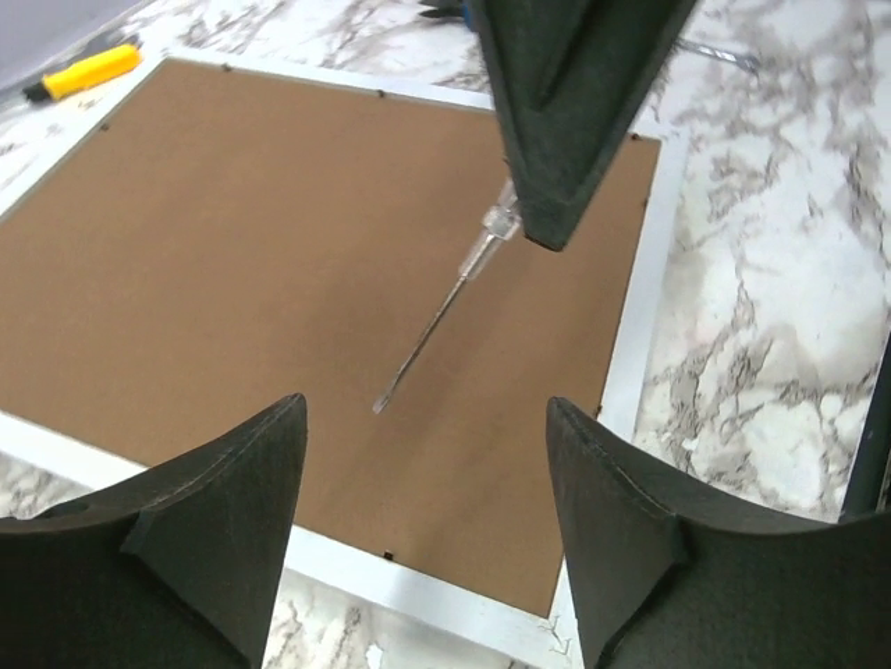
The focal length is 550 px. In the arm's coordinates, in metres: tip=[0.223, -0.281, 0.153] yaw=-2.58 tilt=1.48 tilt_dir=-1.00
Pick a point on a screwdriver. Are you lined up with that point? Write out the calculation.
Screwdriver: at (503, 216)
Going straight down, the gripper lands at: (453, 530)
Offset right in the picture ≈ 0.024 m
Offset up in the picture ≈ 0.050 m
Picture right, in the arm's axes = (cos(yaw), sin(yaw)) = (cos(-2.58), sin(-2.58)) = (-0.846, -0.533)
Picture up, in the arm's axes = (-sin(yaw), cos(yaw)) = (0.533, -0.846)
Move = offset right * picture right + offset up * picture up = 0.024 * (-0.846, -0.533) + 0.050 * (0.533, -0.846) = (0.006, -0.055) m
Goal = tip + move = (0.223, -0.281) + (0.006, -0.055) = (0.229, -0.336) m
Distance to move = sqrt(0.006^2 + (-0.055)^2) = 0.055 m
Lined up (within 0.02 m)? 0.055 >= 0.02, so no
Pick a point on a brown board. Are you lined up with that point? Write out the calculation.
Brown board: at (255, 237)
Going straight down, the gripper lands at: (453, 530)
Offset right in the picture ≈ -0.125 m
Offset up in the picture ≈ 0.183 m
Picture right, in the arm's axes = (cos(yaw), sin(yaw)) = (cos(-2.58), sin(-2.58)) = (-0.846, -0.533)
Picture up, in the arm's axes = (-sin(yaw), cos(yaw)) = (0.533, -0.846)
Move = offset right * picture right + offset up * picture up = -0.125 * (-0.846, -0.533) + 0.183 * (0.533, -0.846) = (0.203, -0.088) m
Goal = tip + move = (0.223, -0.281) + (0.203, -0.088) = (0.426, -0.369) m
Distance to move = sqrt(0.203^2 + (-0.088)^2) = 0.221 m
Lined up (within 0.02 m)? 0.221 >= 0.02, so no
